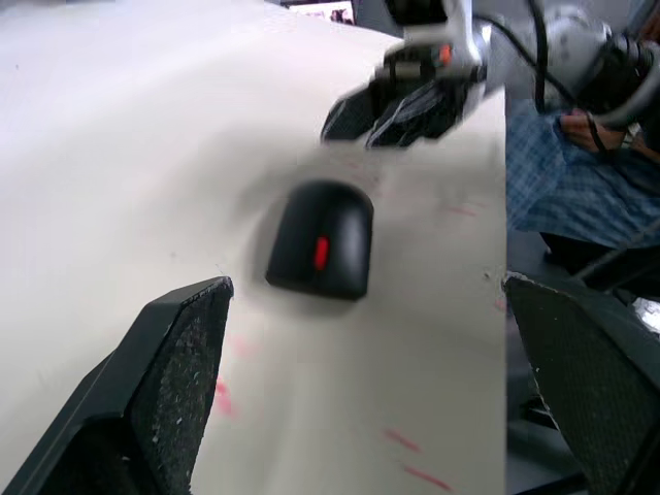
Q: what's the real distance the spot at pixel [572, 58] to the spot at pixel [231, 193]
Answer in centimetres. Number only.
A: 26.8
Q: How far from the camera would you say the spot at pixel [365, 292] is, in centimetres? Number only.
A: 23.1
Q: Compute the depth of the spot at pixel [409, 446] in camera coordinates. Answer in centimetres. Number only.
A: 17.5
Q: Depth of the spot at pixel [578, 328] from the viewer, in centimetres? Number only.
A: 7.4
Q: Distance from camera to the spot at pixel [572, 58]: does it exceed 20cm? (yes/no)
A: Yes
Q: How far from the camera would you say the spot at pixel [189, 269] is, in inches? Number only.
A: 9.3
